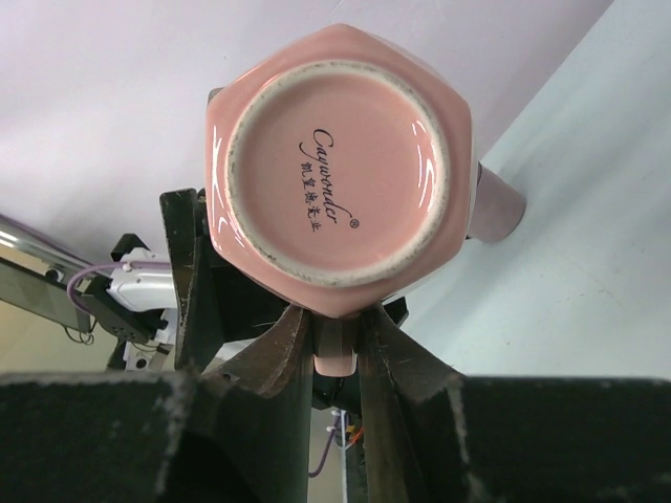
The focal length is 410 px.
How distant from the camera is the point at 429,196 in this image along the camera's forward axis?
0.089m

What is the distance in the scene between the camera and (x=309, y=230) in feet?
0.300

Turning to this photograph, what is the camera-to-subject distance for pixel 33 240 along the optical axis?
819 millimetres

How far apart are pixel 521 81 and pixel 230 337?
668 millimetres

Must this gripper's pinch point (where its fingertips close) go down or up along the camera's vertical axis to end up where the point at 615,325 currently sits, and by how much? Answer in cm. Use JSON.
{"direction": "down", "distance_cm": 4.7}

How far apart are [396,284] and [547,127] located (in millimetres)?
600

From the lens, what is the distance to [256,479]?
0.055m

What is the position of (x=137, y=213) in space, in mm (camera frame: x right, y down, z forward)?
(-404, -82, 814)

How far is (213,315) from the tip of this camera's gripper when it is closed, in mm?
129

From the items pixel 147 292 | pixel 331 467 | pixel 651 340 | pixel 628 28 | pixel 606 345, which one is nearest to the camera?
pixel 651 340

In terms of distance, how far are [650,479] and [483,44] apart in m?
0.757

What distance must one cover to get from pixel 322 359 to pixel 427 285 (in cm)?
56.8

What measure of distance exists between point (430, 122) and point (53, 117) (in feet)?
2.734

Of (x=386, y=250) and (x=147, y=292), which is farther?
(x=147, y=292)

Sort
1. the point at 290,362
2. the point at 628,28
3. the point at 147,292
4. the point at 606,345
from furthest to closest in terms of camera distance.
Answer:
the point at 628,28 → the point at 147,292 → the point at 606,345 → the point at 290,362

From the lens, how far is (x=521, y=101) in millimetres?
709

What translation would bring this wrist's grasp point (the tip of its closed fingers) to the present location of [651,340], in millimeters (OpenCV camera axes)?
(257, 54, 183)

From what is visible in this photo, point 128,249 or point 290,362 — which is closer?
point 290,362

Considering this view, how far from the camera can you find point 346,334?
0.121 metres

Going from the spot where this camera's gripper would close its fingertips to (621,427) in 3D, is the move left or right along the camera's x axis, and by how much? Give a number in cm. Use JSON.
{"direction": "right", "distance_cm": 2.3}

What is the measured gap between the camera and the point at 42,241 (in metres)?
0.832

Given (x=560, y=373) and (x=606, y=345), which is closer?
(x=606, y=345)

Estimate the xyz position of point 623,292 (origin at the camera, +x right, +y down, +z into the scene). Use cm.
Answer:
(26.0, 3.5, 37.3)

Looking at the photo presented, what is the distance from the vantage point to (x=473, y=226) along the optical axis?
546mm

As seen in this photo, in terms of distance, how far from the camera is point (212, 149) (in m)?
0.089

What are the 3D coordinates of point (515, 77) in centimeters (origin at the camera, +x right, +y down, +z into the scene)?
(29.6, -30.1, 68.9)

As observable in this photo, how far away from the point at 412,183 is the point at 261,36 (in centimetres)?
66.6
